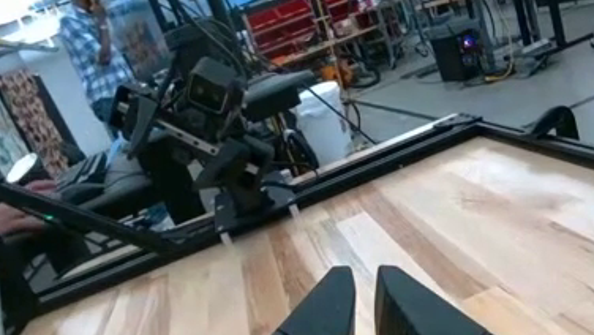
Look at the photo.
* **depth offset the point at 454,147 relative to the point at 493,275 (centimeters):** 38.1
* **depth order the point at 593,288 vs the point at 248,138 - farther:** point at 248,138
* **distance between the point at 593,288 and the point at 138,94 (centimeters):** 48.0
